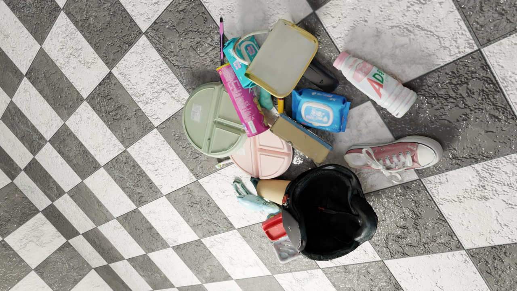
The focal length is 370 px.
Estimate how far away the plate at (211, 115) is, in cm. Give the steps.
Edges: (196, 88), (228, 156)
Physical span parallel to the image plane ≈ 22.5 cm
Span in pixels = √((228 − 196)² + (156 − 88)²) = 75 px
Depth = focal length × physical span ÷ span in pixels = 370 × 22.5 ÷ 75 = 111.0 cm
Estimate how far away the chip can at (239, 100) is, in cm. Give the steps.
Edges: (226, 63), (259, 133)
Physical span parallel to the image plane ≈ 21.6 cm
Span in pixels = √((259 − 226)² + (133 − 63)²) = 77 px
Depth = focal length × physical span ÷ span in pixels = 370 × 21.6 ÷ 77 = 103.8 cm
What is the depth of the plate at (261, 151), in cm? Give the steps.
Edges: (281, 138), (247, 174)
Physical span parallel to the image plane ≈ 15.0 cm
Span in pixels = √((281 − 247)² + (174 − 138)²) = 50 px
Depth = focal length × physical span ÷ span in pixels = 370 × 15.0 ÷ 50 = 111.0 cm
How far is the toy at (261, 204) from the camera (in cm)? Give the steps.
Edges: (237, 199), (280, 208)
Physical span parallel to the image plane ≈ 14.6 cm
Span in pixels = √((280 − 237)² + (208 − 199)²) = 44 px
Depth = focal length × physical span ÷ span in pixels = 370 × 14.6 ÷ 44 = 122.8 cm
